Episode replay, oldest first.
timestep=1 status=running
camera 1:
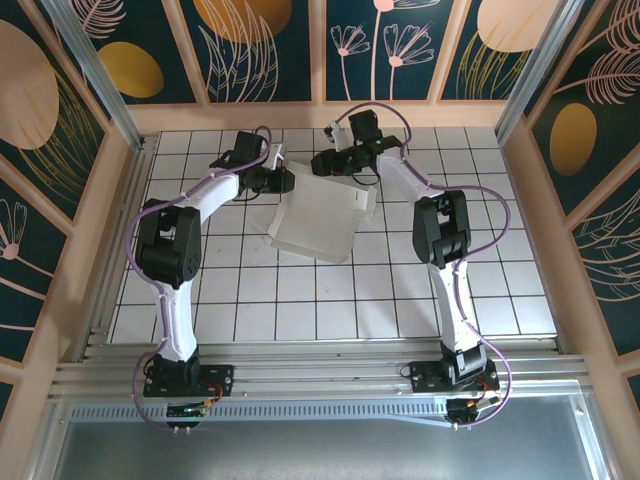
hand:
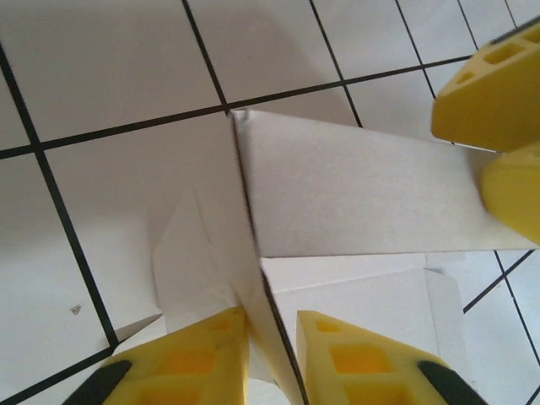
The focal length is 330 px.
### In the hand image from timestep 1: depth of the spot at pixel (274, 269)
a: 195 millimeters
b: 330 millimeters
a: 195 millimeters

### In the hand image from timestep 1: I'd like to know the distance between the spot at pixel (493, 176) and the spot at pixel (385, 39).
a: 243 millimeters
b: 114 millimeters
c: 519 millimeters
a: 243 millimeters

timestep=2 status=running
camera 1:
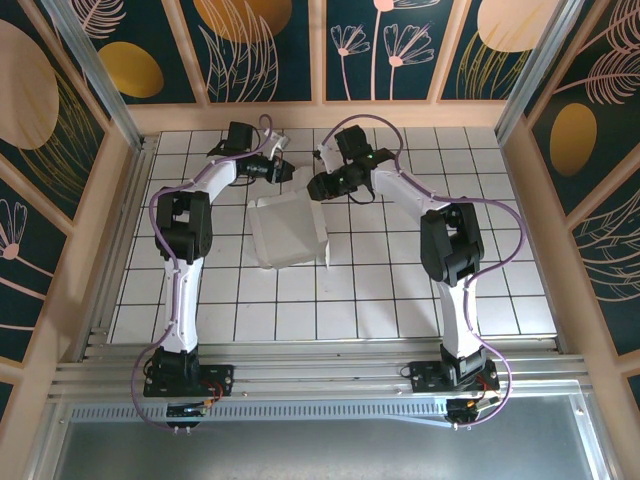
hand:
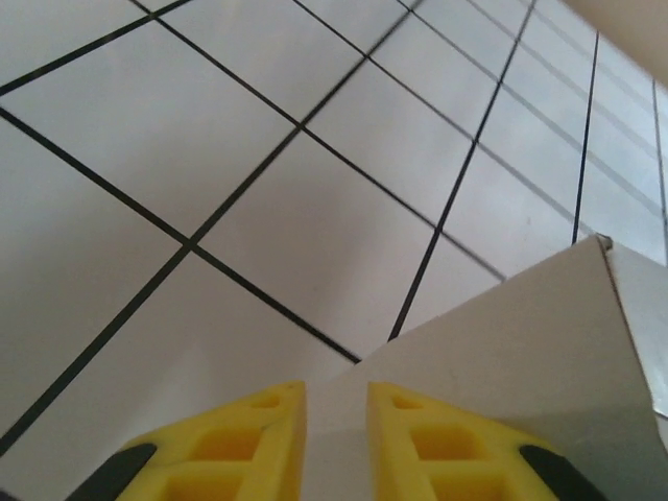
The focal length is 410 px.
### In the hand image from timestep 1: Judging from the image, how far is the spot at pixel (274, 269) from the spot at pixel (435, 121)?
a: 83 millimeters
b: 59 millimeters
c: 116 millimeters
c: 116 millimeters

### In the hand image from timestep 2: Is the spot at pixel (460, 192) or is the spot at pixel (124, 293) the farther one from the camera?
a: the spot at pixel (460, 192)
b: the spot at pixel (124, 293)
a: the spot at pixel (460, 192)

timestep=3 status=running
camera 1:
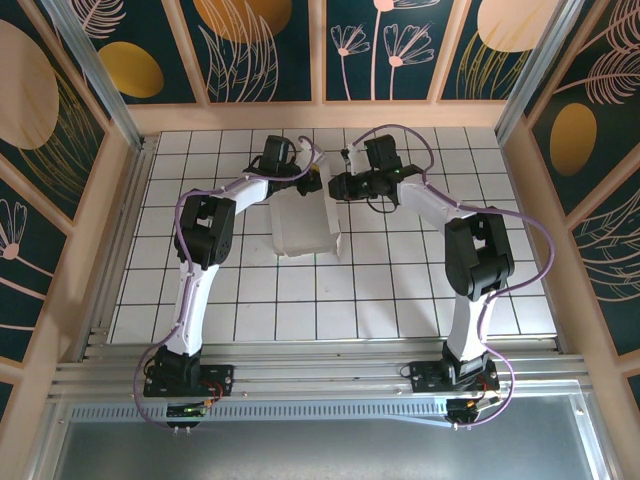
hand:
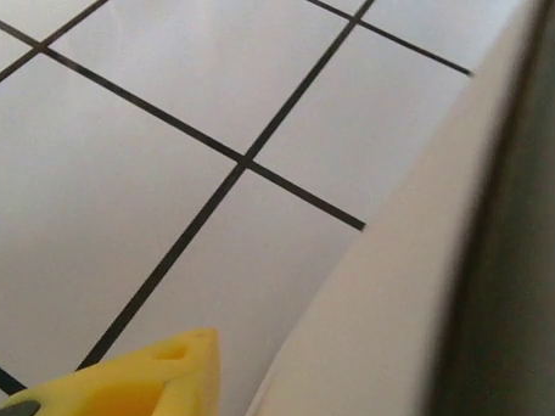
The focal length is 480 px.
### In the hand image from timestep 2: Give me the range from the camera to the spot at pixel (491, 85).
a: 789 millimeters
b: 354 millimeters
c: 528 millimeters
b: 354 millimeters

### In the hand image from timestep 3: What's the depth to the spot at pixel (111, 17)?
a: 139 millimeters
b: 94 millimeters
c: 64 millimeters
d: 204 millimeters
d: 204 millimeters

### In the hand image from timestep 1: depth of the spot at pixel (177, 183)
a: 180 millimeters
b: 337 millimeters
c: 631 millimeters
a: 180 millimeters

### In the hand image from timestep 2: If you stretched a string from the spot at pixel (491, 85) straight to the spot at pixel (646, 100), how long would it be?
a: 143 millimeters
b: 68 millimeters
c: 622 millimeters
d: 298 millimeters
d: 298 millimeters

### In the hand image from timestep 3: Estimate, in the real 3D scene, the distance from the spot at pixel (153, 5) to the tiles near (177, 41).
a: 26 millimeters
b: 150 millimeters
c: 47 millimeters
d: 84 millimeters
a: 26 millimeters

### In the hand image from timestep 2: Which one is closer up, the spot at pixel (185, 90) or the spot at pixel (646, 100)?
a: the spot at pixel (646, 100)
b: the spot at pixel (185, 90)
b: the spot at pixel (185, 90)

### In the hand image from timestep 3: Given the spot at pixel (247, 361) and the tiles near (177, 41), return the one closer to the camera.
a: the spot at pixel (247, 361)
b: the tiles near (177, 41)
a: the spot at pixel (247, 361)

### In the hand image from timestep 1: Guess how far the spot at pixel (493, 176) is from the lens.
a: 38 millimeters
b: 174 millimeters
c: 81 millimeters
c: 81 millimeters

